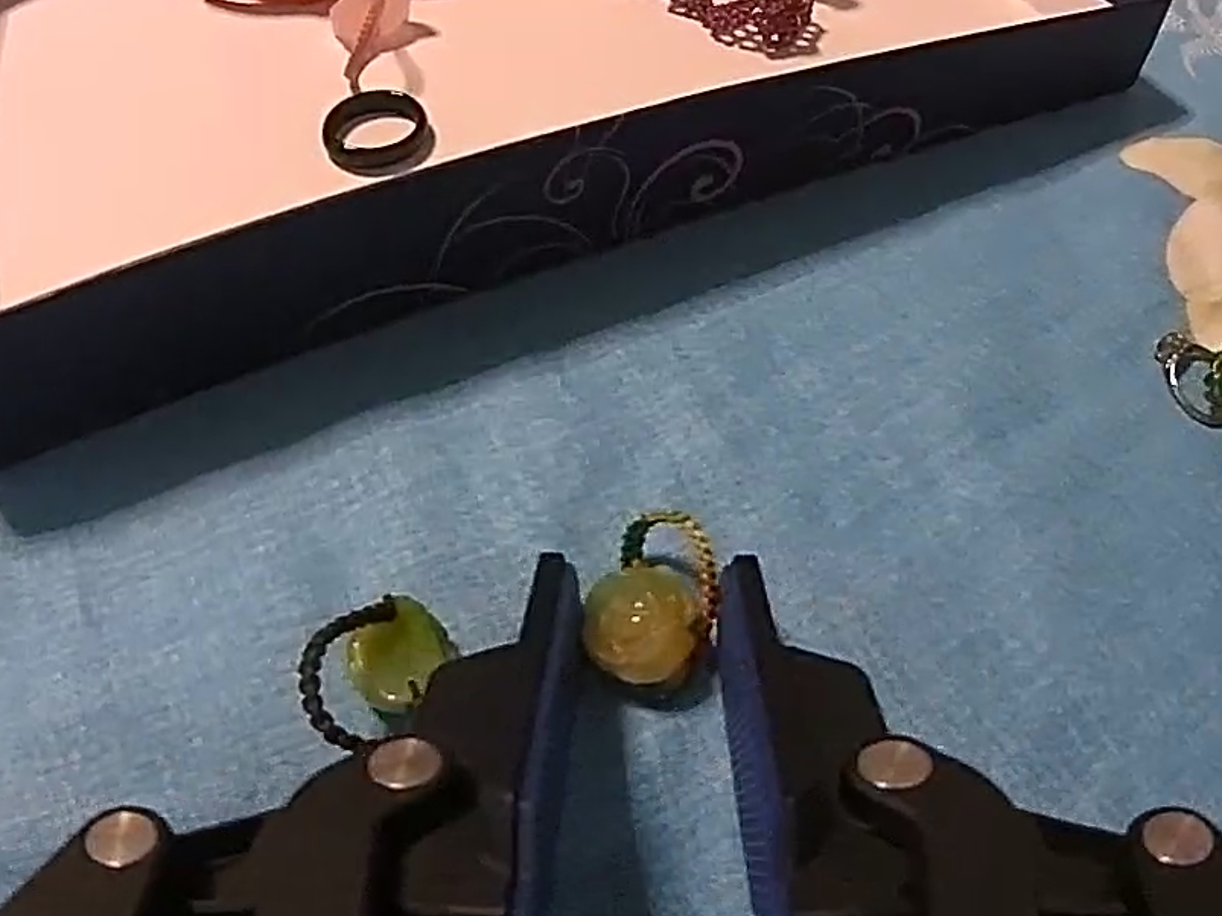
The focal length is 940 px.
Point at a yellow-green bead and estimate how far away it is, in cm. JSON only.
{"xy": [636, 615], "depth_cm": 11.8}
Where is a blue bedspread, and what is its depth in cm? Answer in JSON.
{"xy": [1212, 642], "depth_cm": 13.1}
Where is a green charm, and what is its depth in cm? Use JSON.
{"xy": [391, 656], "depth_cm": 11.5}
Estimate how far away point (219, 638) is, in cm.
11.9
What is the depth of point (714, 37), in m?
0.224
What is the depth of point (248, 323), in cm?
14.0
